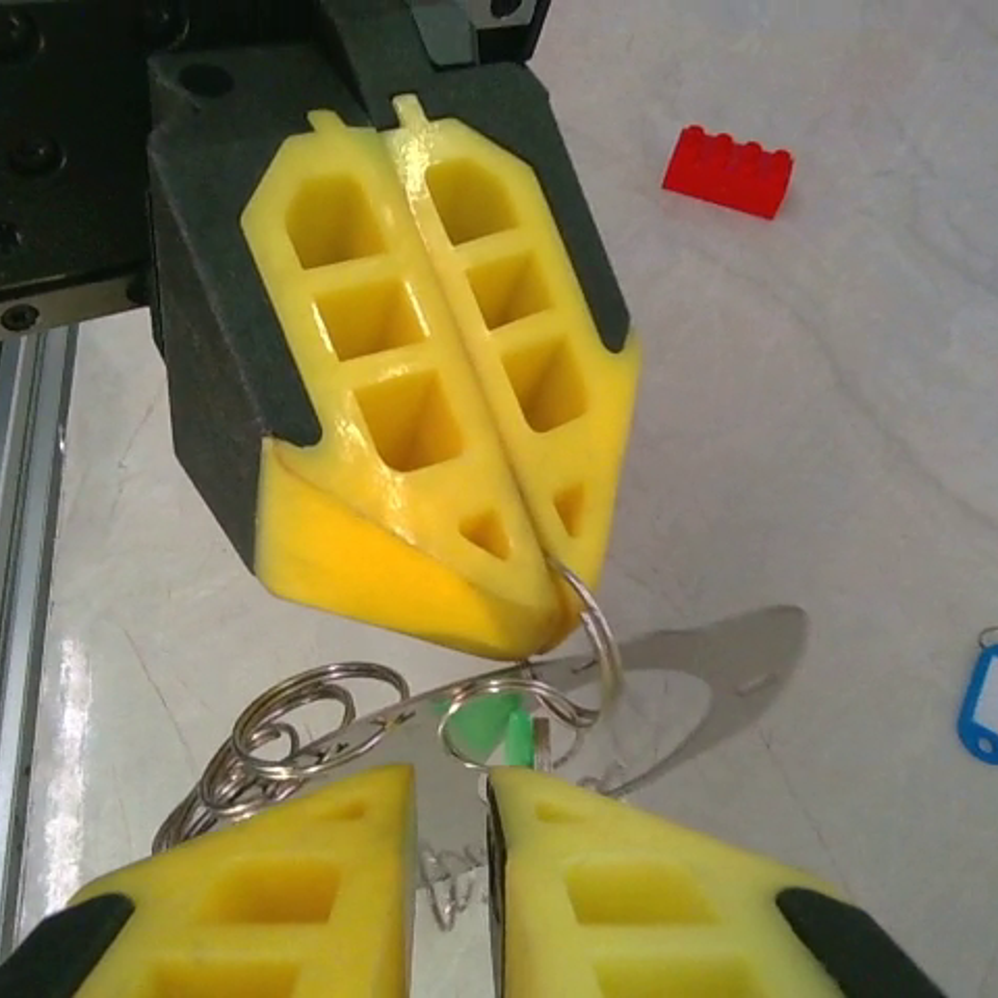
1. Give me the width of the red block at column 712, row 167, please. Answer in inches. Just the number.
1.4
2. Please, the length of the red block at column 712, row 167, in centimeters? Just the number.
6.1
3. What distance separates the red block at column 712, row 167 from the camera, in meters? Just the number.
0.437
